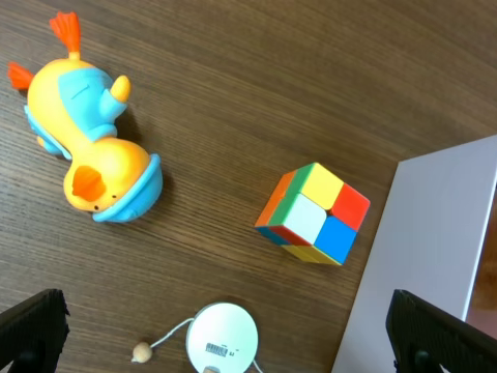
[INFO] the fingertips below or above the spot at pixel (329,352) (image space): above
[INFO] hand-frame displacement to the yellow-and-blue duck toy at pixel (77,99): left: 8.3 centimeters, then up: 3.4 centimeters, then forward: 11.7 centimeters
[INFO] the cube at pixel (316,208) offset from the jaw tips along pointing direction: 11.8 centimeters
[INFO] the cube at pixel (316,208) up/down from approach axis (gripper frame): down: 3.6 centimeters
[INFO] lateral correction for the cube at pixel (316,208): right
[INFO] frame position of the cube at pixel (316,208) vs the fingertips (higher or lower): higher
